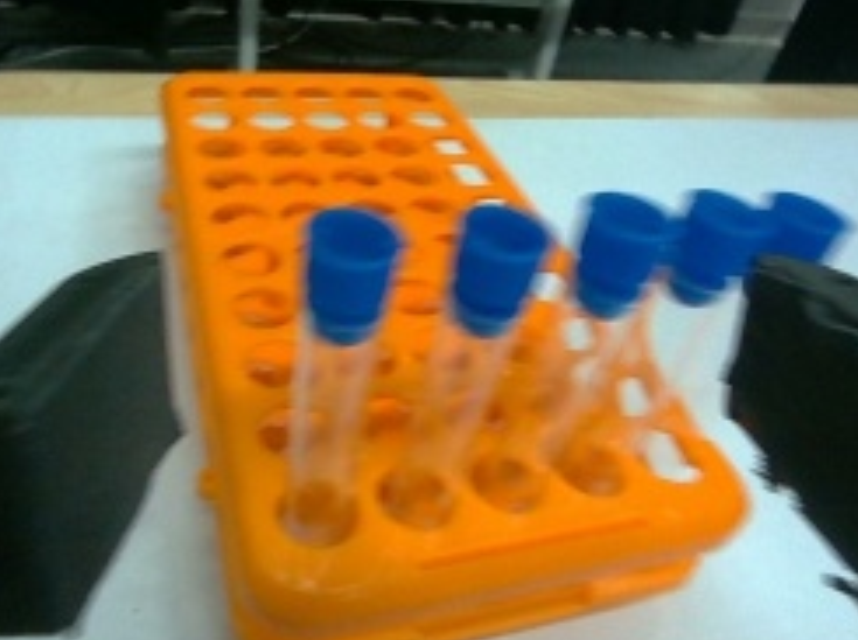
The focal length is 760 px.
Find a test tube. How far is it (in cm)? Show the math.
Pixel: (351, 239)
Opposite edges: (294, 373), (367, 381)
Span in pixels = sqrt((367 - 294)**2 + (381 - 373)**2) = 73 px
Real span ~ 1.3 cm
Depth = focal length * real span / span in pixels = 760 * 1.3 / 73 = 13.5 cm
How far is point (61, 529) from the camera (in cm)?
6.9
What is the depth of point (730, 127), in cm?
49.1
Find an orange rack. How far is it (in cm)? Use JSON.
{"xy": [292, 145], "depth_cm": 29.3}
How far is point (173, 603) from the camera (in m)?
0.193
